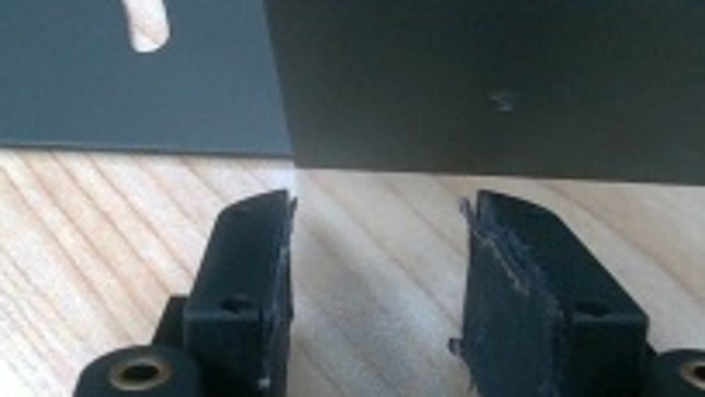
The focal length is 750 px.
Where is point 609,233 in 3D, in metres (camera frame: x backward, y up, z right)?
(-0.119, -0.005, 0.040)

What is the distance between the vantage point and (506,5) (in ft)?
0.302

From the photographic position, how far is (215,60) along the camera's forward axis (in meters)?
0.140

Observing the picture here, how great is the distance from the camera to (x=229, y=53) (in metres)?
0.141

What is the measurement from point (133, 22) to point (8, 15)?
0.027 meters

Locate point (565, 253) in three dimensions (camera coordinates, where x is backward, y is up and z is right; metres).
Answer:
(-0.077, -0.006, 0.021)

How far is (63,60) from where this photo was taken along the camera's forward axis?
0.142m

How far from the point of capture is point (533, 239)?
0.261ft

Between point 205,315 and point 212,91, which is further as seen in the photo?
point 212,91

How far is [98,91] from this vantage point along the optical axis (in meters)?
0.138

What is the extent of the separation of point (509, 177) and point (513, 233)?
44 millimetres

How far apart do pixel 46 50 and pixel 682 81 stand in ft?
0.367

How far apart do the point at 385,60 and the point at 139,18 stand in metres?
0.067

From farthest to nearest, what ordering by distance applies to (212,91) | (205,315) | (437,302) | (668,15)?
(212,91), (437,302), (668,15), (205,315)

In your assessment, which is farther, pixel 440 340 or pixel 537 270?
pixel 440 340

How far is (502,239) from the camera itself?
0.272 ft

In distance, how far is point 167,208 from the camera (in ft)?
0.411

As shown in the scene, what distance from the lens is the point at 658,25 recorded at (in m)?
0.093

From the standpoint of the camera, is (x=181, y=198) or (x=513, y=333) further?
(x=181, y=198)

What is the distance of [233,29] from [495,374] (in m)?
0.089

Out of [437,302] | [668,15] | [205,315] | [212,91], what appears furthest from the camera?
[212,91]

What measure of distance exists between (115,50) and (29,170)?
29 mm

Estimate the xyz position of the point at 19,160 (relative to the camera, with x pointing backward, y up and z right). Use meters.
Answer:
(-0.132, 0.007, -0.060)
